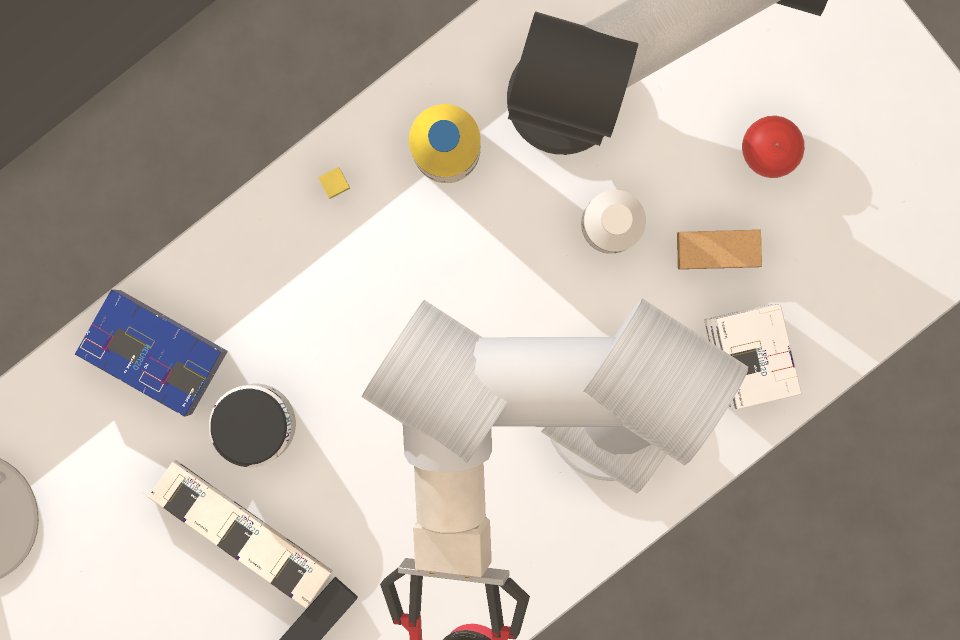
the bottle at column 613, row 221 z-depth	2.82 m
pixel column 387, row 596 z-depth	2.66 m
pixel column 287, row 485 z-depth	2.95 m
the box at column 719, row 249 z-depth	2.92 m
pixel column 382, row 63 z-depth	3.87 m
